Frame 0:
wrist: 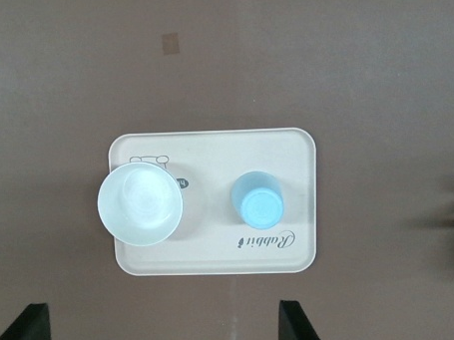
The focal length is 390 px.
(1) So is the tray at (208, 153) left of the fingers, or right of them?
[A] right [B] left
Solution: A
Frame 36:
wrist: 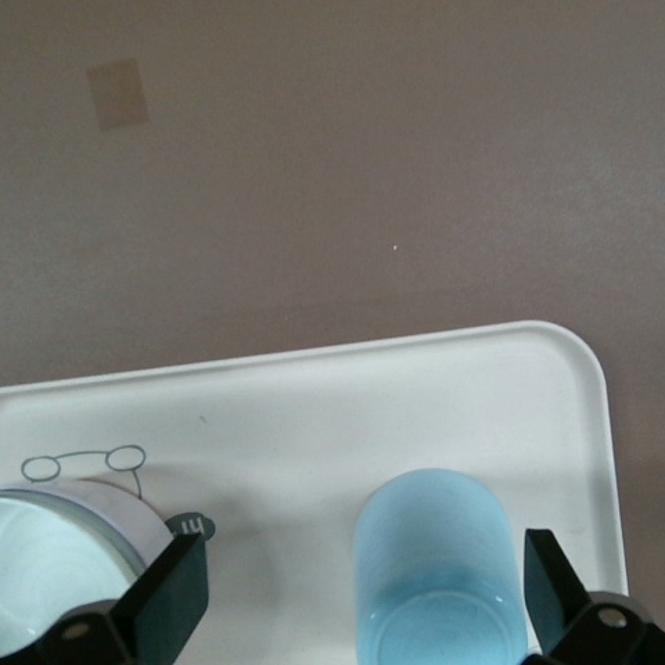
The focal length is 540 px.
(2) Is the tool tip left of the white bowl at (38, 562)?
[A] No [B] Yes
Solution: A
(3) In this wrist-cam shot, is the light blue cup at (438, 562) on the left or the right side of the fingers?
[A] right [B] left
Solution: A
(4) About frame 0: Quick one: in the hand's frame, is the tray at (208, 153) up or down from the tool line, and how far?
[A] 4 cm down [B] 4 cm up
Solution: B
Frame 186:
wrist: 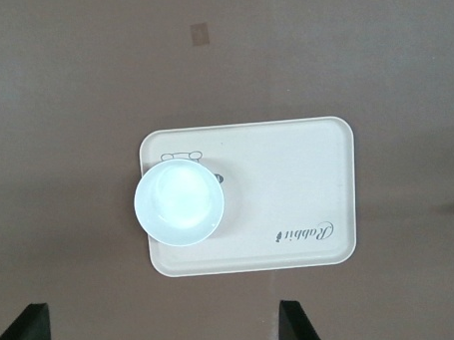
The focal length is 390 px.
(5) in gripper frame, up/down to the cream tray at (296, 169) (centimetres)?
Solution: 2 cm up
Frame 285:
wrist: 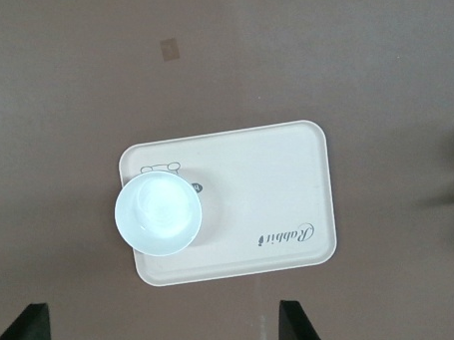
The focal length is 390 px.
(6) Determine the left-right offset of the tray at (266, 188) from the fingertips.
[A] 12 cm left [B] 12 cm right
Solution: B
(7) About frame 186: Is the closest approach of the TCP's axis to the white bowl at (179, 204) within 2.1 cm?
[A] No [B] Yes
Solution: A
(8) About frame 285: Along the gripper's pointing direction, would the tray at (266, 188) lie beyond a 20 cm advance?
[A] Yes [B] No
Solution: A
